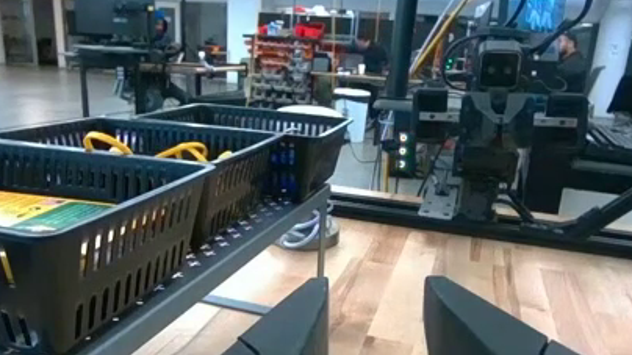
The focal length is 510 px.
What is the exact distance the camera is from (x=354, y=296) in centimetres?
54.9

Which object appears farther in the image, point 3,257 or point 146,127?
point 146,127

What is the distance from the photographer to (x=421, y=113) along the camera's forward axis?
0.593 meters

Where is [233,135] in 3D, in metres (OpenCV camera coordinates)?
(-0.059, -0.030, 0.371)

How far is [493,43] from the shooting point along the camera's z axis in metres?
0.573

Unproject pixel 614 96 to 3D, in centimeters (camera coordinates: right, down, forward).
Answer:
(233.0, -63.5, 389.9)

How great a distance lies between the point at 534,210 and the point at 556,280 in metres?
0.574

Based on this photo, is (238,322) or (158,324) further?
(238,322)

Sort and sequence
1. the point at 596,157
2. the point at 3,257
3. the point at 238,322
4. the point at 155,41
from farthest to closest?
1. the point at 155,41
2. the point at 596,157
3. the point at 238,322
4. the point at 3,257

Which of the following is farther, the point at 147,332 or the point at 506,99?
the point at 506,99

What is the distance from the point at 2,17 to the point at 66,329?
17.253 ft

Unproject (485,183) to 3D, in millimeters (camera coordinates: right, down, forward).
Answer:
(249, 10, 736)

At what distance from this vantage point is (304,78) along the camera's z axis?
4.022 metres

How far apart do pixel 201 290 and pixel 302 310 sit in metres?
0.196

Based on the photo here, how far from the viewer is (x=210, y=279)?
0.906 feet

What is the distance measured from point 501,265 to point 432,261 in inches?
3.56

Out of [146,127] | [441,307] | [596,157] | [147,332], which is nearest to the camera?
[441,307]

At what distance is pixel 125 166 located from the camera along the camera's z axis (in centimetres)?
27.3

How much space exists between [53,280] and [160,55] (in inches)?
160.91

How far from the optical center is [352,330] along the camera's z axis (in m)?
0.479

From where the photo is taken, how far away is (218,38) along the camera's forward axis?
4374mm

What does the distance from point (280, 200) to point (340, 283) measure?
219 mm

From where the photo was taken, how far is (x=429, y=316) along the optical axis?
100 mm
